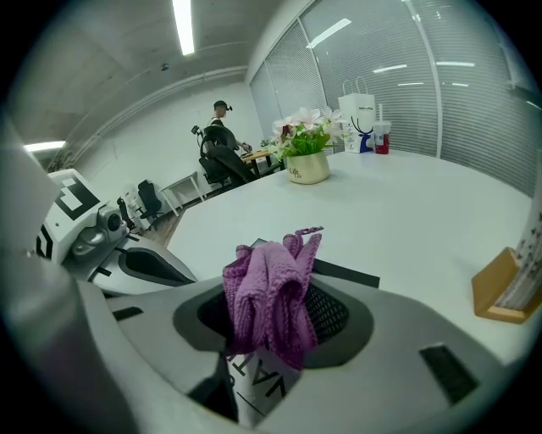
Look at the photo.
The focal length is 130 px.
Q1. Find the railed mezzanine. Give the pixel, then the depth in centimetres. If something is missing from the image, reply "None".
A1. None

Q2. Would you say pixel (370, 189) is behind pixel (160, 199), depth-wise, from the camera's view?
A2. No

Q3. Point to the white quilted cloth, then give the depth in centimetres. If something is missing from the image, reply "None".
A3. None

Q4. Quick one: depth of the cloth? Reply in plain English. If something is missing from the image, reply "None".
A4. Depth: 6.3 cm.

